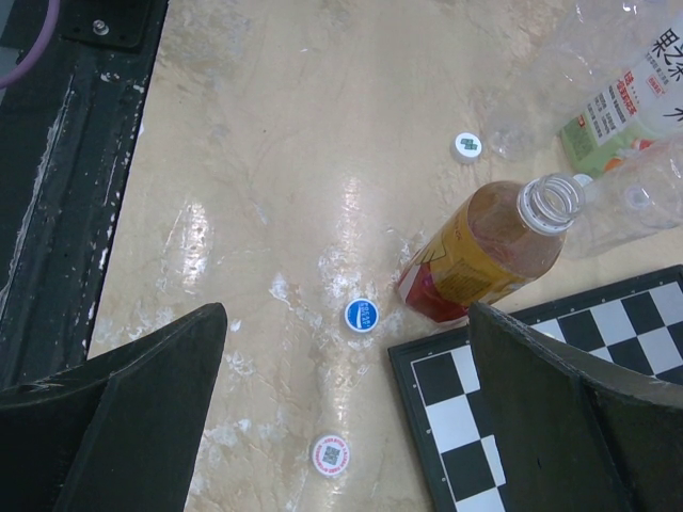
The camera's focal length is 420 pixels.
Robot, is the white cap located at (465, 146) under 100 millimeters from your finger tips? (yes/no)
no
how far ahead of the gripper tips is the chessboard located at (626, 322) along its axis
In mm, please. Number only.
120
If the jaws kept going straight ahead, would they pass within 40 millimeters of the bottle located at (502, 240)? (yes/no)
no
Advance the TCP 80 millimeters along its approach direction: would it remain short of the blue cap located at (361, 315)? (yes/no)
yes
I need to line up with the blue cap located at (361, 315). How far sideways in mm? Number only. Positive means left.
-11
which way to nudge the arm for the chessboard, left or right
right
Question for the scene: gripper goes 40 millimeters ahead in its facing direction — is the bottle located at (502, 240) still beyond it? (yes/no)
yes
